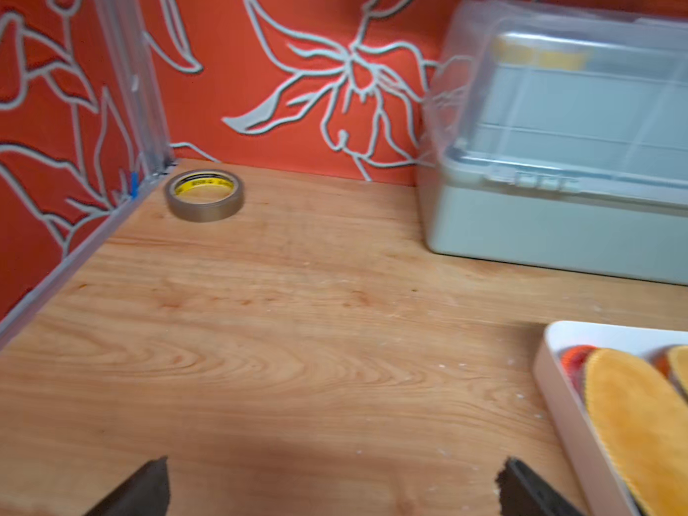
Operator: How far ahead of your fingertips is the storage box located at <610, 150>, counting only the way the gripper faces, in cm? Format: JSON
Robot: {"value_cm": 24.4}
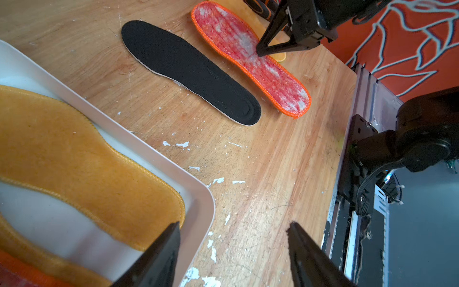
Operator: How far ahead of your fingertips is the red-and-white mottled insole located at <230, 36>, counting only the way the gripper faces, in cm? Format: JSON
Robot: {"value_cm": 28.0}
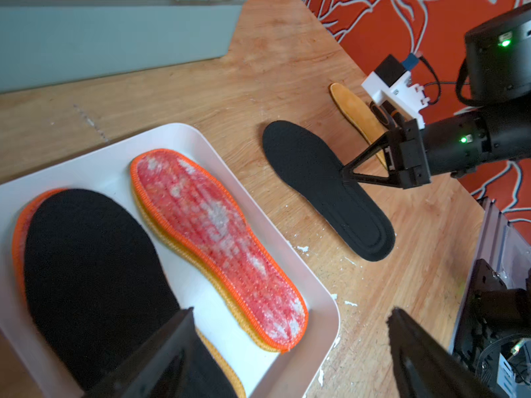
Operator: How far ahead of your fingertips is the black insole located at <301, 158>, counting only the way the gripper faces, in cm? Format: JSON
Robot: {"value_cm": 26.7}
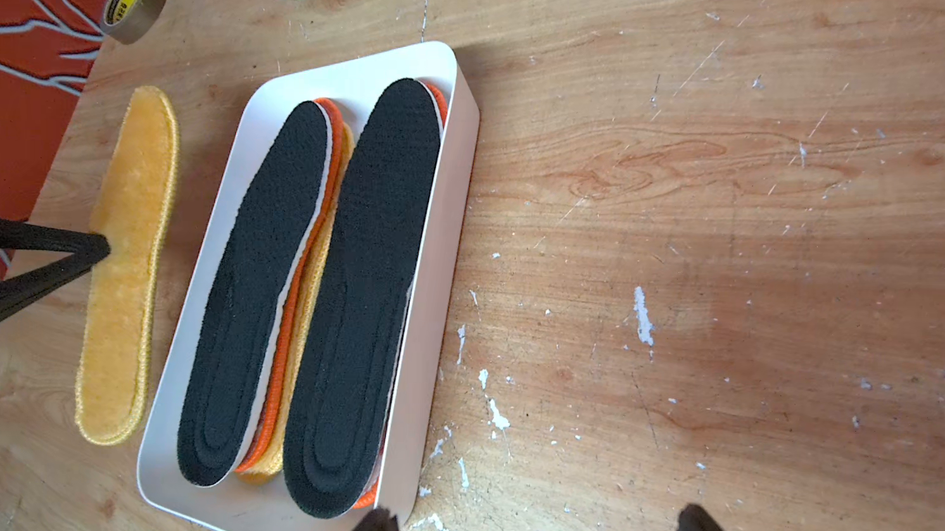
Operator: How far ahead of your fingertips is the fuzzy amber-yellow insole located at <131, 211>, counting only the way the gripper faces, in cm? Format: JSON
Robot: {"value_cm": 23.5}
